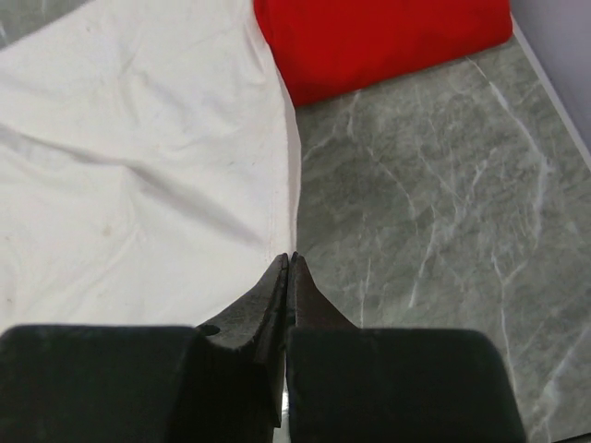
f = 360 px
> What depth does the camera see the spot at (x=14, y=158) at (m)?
~0.44 m.
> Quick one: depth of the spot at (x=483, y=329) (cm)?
~32 cm.
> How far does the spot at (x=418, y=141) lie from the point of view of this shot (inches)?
~14 in.
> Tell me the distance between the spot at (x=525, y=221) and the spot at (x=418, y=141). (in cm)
~12 cm.
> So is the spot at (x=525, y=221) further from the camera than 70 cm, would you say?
No.
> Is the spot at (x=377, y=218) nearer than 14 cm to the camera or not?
No.
